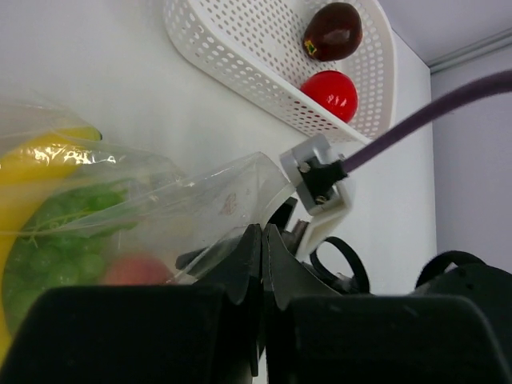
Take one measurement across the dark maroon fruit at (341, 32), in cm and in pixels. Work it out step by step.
True size: about 8.0 cm
Endpoints: (305, 32), (362, 32)
Apparent size = 362 - 305 = 57 px
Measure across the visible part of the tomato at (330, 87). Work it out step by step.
True size: about 7.1 cm
Endpoints: (313, 75), (357, 107)
Apparent size = sqrt((357 - 313)^2 + (107 - 75)^2) = 54 px
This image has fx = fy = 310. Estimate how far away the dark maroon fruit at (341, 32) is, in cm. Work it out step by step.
Depth = focal length * true size / apparent size = 310 * 8.0 / 57 = 43.5 cm
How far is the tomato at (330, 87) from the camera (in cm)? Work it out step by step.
Depth = focal length * true size / apparent size = 310 * 7.1 / 54 = 40.8 cm
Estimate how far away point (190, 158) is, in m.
0.330
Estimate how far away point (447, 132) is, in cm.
76.2
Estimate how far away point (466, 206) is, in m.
0.705
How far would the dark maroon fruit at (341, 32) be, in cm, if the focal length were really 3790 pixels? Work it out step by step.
Depth = focal length * true size / apparent size = 3790 * 8.0 / 57 = 531.9 cm
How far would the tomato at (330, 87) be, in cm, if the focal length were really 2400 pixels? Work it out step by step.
Depth = focal length * true size / apparent size = 2400 * 7.1 / 54 = 315.6 cm
